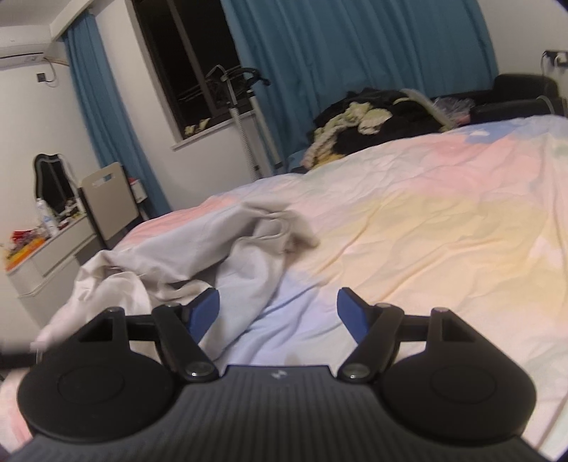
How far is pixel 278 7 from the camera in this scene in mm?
1168

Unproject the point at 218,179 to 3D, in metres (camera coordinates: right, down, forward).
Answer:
(-0.430, -0.357, 1.836)

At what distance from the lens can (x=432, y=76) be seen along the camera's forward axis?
1230 millimetres

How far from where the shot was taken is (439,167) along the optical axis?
0.426m

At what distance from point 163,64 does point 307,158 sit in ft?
4.555

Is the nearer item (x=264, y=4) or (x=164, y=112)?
(x=264, y=4)

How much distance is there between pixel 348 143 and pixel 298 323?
1.123 metres

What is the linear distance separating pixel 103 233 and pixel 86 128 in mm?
1220

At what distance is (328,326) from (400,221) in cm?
20.4

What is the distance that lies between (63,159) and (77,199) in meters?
0.338

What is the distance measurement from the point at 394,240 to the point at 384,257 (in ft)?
0.136

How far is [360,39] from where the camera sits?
1.222 m

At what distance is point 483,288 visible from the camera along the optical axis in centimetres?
19.4

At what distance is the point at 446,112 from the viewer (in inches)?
44.91

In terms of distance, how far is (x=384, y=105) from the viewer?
1.138 m

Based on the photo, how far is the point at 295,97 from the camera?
1458mm

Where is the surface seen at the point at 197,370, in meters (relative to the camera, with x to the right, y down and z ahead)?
(-0.020, 0.034, 0.056)

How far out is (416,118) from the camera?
1013 millimetres

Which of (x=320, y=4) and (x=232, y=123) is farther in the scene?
(x=232, y=123)

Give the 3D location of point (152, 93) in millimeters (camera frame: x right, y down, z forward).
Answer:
(-920, -993, 1595)

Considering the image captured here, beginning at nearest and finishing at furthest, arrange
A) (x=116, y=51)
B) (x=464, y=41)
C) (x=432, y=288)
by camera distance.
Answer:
(x=432, y=288), (x=464, y=41), (x=116, y=51)

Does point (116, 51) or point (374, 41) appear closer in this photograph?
point (374, 41)

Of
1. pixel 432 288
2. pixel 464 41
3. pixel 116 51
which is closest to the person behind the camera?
pixel 432 288
